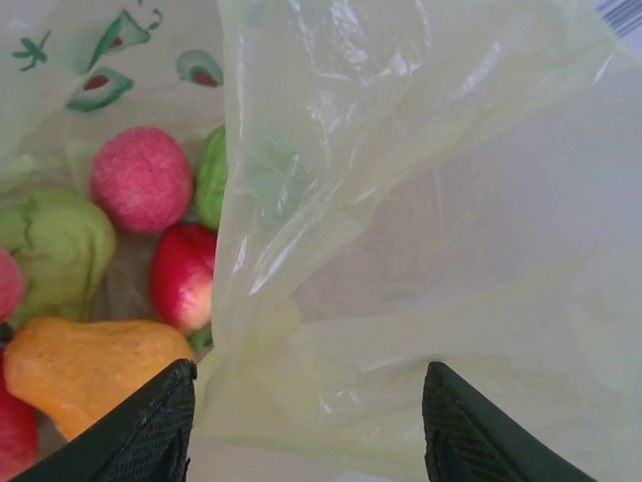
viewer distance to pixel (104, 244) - 0.218 metres.
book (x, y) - Not in view.
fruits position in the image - (140, 179)
